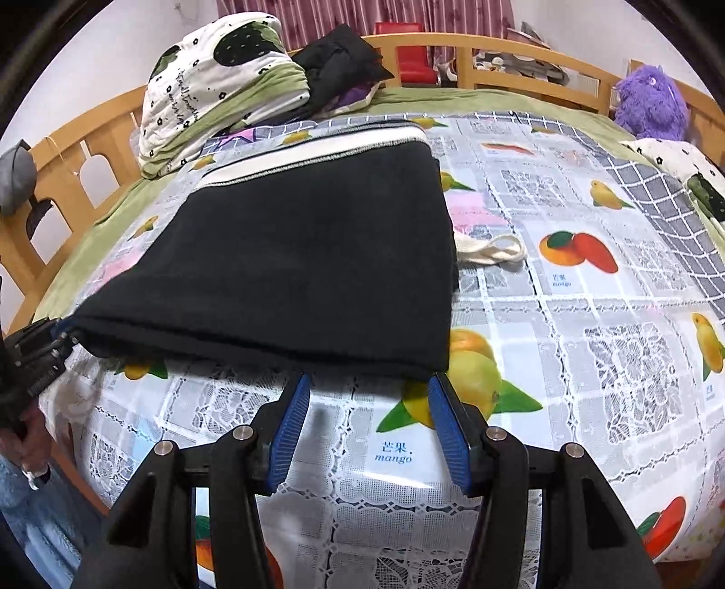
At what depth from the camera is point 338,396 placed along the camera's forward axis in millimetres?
144

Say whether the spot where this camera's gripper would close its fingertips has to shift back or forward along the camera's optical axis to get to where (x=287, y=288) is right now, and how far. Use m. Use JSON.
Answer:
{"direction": "forward", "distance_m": 0.024}

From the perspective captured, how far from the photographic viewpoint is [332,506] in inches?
4.18

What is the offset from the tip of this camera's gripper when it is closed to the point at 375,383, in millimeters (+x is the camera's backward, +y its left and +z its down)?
(-17, -3, 4)

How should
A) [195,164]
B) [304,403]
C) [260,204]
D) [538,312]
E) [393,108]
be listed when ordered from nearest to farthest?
1. [304,403]
2. [538,312]
3. [260,204]
4. [195,164]
5. [393,108]

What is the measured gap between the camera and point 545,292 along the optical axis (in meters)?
0.170

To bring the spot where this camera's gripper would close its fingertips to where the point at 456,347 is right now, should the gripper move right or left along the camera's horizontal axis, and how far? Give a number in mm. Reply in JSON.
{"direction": "right", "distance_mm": 49}

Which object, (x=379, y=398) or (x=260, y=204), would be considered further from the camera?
(x=260, y=204)

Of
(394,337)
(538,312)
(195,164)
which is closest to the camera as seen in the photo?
(394,337)

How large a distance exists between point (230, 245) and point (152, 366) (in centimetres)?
11.8

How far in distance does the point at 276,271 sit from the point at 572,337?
0.190 meters

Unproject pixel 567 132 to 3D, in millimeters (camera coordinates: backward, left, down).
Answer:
(-405, -443, -390)

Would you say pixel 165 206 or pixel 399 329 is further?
pixel 165 206

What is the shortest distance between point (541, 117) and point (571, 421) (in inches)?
26.55

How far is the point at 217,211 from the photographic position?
234 millimetres

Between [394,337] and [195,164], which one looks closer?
[394,337]

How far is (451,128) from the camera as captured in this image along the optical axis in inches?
15.69

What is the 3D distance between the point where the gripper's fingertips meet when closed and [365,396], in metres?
0.017

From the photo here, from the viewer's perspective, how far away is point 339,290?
0.149 metres

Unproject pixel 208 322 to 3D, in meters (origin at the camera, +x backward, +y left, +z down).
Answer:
(-0.144, 0.093, 0.008)

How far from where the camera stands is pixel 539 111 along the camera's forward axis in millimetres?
592

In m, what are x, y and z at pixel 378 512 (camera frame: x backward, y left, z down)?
(-0.103, -0.005, 0.092)

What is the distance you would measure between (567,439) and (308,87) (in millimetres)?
817

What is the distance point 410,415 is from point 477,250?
4.88 inches

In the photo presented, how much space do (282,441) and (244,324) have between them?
0.084m

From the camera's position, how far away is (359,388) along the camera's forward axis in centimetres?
14.6

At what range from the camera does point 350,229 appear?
0.172 m
